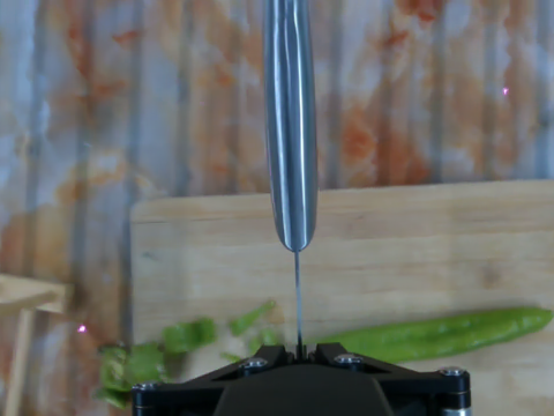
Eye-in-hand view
<question>Tell me how far into the scene pixel [230, 156] sits, measured from the camera. Answer in a sentence.</question>
<answer>Pixel [230, 156] appears at a camera distance of 0.420 m.</answer>
<question>Tell me how far into the scene pixel [110, 200] sits, measured from the camera. Answer in a sentence.</question>
<answer>The range from the camera to pixel [110, 200] is 0.428 m.</answer>
<question>Can you tell how far pixel [354, 34] is from the camera? Answer in a sentence.</question>
<answer>Seen from the camera, pixel [354, 34] lies at a depth of 0.416 m.</answer>
<question>i need the depth for pixel [217, 39]
Answer in a sentence.</question>
<answer>From the lens, pixel [217, 39] is about 0.427 m away.</answer>
<question>how far apart pixel [354, 34] and pixel [353, 304]
Answer in a sentence.</question>
<answer>The real-world distance between pixel [354, 34] and pixel [353, 304] is approximately 0.213 m.</answer>
<question>Quick one: depth of pixel [453, 163]? Answer in a sentence.</question>
<answer>The range from the camera to pixel [453, 163] is 0.402 m.</answer>
